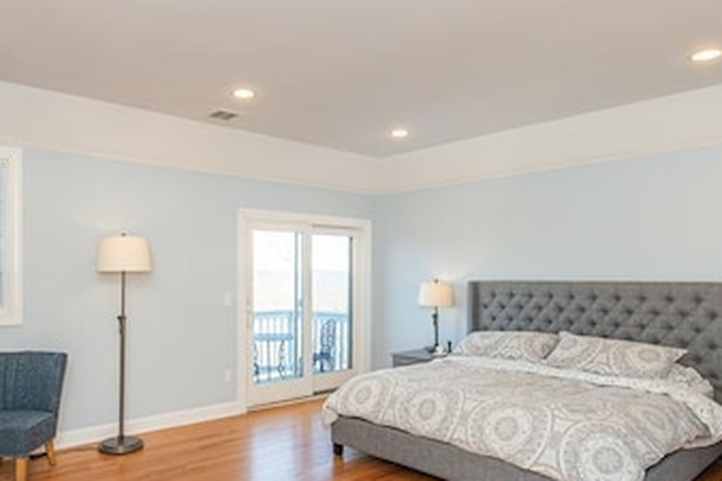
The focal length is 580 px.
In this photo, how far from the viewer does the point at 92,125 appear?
4493mm

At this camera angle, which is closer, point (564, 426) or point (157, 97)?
point (564, 426)

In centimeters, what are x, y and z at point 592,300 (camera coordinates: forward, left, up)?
(514, -192, -54)

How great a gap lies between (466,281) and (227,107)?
9.62 ft

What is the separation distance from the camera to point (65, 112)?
14.2 feet

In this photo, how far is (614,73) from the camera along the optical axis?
4.32m

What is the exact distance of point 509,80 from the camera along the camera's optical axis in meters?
4.36

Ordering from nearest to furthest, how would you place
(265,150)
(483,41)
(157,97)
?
(483,41) → (157,97) → (265,150)

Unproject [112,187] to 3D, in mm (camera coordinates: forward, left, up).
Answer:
(4649, 2094, 435)

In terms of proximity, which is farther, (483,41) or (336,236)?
(336,236)

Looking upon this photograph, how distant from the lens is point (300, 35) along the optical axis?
344cm

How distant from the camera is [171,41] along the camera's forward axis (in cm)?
345

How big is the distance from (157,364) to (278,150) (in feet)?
8.01

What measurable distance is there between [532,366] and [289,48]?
9.61ft

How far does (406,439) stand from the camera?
3782 millimetres

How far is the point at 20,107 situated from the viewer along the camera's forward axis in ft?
13.4

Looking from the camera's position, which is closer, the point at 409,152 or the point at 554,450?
the point at 554,450

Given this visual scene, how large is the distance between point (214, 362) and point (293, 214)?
1.77 meters

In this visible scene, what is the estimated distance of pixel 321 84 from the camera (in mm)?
4285

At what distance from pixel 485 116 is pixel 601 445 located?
122 inches

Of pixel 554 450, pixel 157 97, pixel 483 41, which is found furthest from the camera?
pixel 157 97

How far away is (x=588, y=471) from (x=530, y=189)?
3.17m

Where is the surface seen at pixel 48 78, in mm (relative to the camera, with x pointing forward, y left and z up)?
(3963, 2228, 1136)
